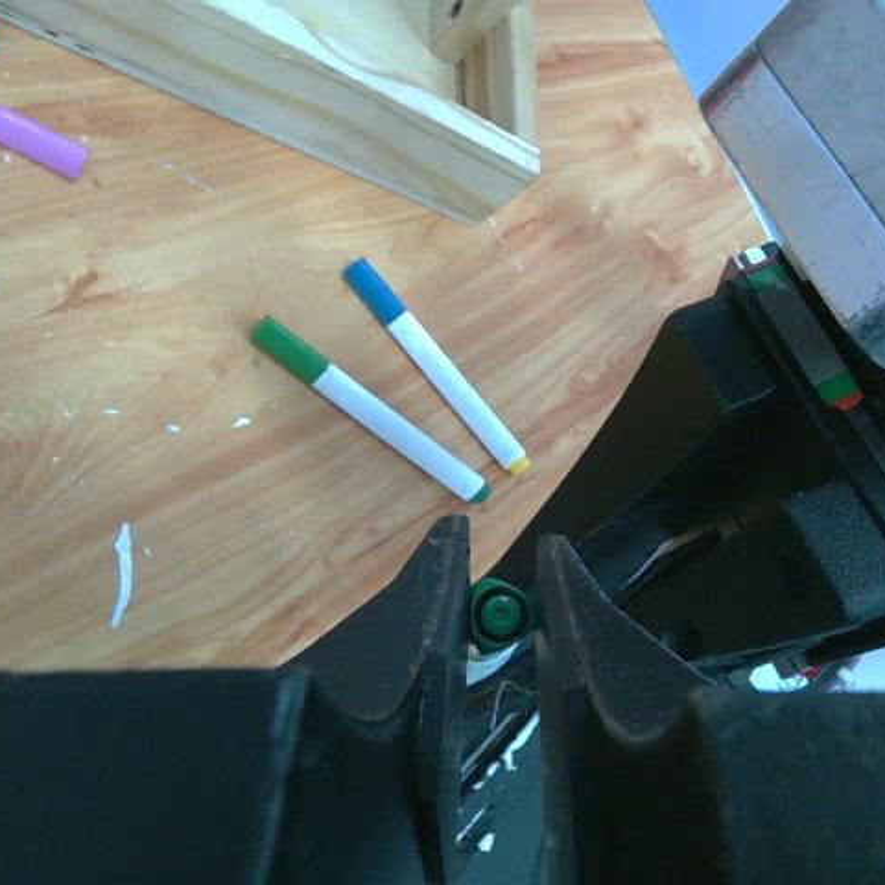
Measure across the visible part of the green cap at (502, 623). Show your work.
Physical size ≈ 1.1 cm
Edges: (502, 581), (502, 649)
Size in pixels = 649 - 581 = 68 px
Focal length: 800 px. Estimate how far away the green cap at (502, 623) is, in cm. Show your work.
Depth = focal length * physical size / size in pixels = 800 * 1.1 / 68 = 12.9 cm
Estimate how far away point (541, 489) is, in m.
0.394
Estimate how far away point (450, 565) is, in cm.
11.9
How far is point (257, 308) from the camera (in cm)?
32.0
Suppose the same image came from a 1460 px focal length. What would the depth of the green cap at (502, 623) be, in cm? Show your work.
Depth = focal length * physical size / size in pixels = 1460 * 1.1 / 68 = 23.6 cm
